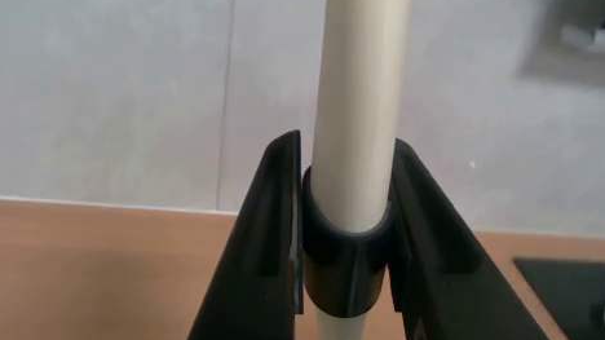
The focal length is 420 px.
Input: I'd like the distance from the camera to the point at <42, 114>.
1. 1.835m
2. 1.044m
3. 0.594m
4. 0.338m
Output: 3
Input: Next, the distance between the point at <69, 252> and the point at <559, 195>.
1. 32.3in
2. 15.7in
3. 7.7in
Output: 1
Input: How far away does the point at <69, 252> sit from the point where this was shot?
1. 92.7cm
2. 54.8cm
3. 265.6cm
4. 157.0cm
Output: 2
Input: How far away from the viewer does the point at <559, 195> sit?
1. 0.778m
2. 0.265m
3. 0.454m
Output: 1
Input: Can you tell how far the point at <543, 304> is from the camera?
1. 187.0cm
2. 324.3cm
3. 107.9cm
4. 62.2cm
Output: 4
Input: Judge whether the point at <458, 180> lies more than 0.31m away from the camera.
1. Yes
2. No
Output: 1
